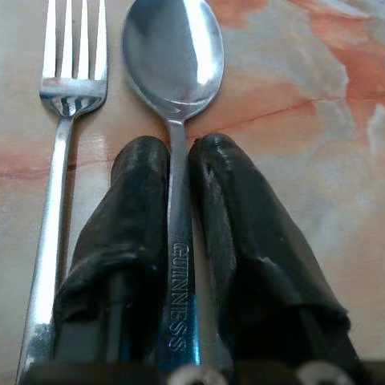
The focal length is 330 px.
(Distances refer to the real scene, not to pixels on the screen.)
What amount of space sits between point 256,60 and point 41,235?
4.63 inches

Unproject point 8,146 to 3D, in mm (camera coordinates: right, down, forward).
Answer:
(-58, -15, 98)

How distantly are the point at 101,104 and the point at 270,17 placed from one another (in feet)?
0.374

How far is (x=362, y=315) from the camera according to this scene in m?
0.097

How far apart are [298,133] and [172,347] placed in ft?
0.309

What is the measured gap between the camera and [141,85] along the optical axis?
0.123m

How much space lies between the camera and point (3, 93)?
0.108 meters

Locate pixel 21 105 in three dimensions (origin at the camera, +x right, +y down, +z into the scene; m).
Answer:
(-0.059, -0.030, 0.107)

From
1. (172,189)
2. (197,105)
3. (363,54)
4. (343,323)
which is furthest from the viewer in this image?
(363,54)

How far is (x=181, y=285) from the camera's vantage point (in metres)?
0.082

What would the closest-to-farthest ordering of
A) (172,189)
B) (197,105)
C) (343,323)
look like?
(343,323), (172,189), (197,105)

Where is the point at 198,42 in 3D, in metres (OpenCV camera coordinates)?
(0.002, -0.063, 0.136)

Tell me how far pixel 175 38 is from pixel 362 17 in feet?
0.428

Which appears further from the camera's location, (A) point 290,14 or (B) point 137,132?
(A) point 290,14

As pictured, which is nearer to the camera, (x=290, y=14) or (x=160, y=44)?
(x=160, y=44)

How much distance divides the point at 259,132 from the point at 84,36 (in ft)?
0.255

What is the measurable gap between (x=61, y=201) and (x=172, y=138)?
0.151 feet

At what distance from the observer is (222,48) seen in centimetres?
14.5

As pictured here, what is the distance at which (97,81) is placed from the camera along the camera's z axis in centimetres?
11.3

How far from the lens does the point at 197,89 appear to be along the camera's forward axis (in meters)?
0.130

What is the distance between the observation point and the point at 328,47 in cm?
17.0

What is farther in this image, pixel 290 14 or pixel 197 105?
pixel 290 14

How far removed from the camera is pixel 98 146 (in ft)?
0.343
